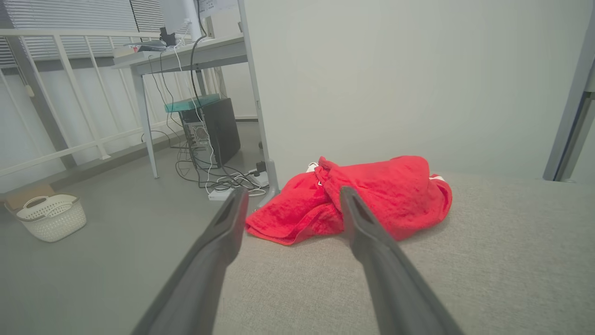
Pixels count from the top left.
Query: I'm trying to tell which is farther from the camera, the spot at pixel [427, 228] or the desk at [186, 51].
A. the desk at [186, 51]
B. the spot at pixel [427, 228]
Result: A
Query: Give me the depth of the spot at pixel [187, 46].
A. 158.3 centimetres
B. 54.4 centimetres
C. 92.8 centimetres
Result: C
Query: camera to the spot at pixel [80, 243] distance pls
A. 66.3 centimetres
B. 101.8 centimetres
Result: B
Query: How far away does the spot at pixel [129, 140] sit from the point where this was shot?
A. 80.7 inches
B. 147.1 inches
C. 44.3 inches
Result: A
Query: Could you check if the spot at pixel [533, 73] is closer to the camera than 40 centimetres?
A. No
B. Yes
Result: A
